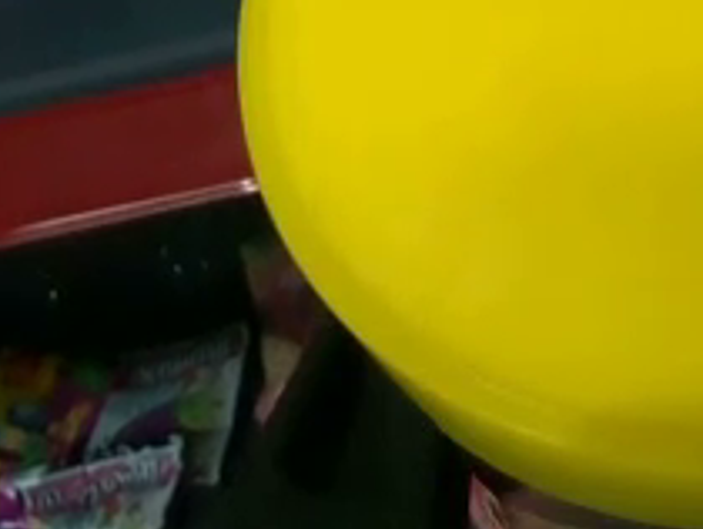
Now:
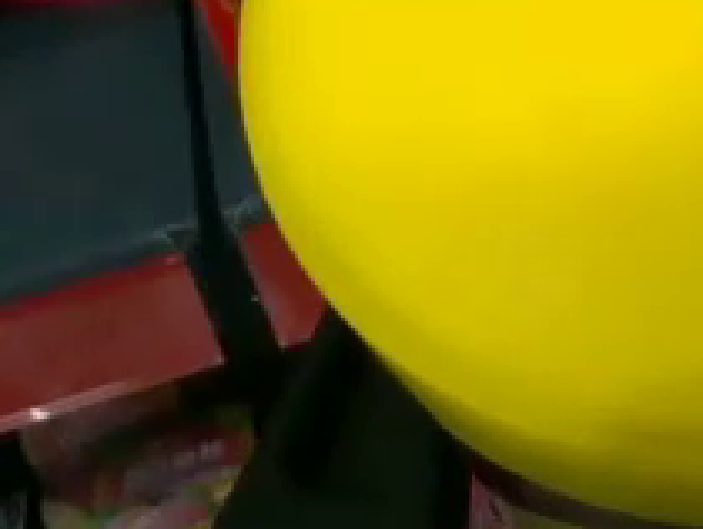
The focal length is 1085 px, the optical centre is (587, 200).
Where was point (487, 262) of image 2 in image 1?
moved
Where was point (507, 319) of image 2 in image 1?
moved
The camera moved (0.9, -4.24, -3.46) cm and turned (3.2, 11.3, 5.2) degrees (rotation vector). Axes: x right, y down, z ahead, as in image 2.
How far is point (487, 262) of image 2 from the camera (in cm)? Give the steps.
In image 1: it moved, so can't triangulate
Depth ≈ 6.7 cm
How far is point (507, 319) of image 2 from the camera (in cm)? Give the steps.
In image 1: it moved, so can't triangulate
Depth ≈ 6.7 cm
